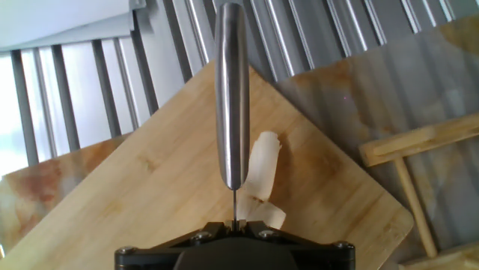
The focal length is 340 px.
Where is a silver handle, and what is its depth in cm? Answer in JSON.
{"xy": [232, 83], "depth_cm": 15.3}
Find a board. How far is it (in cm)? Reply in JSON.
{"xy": [153, 192], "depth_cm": 29.6}
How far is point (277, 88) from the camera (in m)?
0.34
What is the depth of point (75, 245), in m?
0.29
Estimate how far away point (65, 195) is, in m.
0.31
